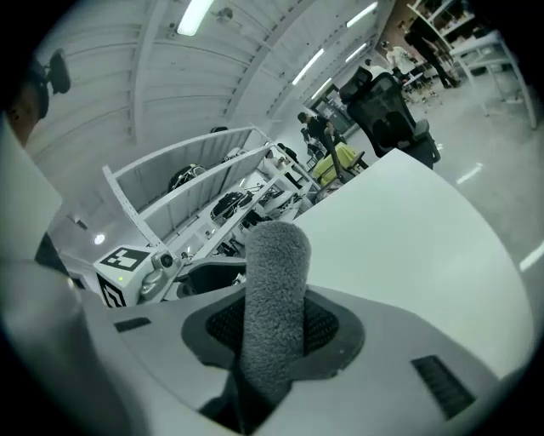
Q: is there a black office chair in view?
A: Yes, there is.
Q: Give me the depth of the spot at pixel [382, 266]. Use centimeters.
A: 14.5 centimetres
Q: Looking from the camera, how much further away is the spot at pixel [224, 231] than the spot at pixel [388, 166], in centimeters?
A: 56.6 centimetres
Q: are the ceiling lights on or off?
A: The ceiling lights are on.
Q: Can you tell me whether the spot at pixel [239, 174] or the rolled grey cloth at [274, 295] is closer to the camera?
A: the rolled grey cloth at [274, 295]
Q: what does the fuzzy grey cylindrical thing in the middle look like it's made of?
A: Its surface looks like soft, fuzzy fabric.
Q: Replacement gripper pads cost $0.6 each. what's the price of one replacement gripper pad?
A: $0.6 each
